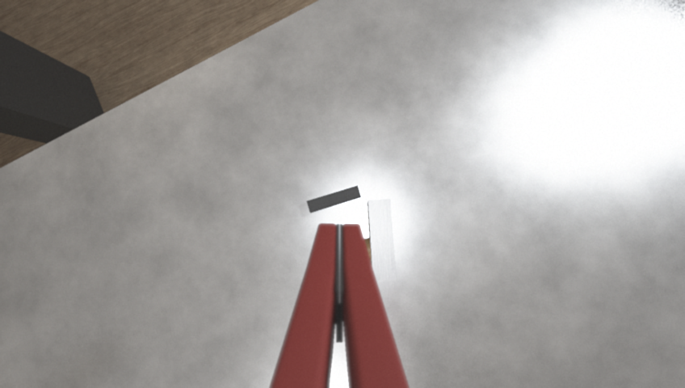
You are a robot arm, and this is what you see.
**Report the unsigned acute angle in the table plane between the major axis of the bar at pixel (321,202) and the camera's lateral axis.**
17°.

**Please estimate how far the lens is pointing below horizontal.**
83°.

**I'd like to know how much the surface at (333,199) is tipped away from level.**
0°.

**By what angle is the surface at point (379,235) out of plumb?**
90°.

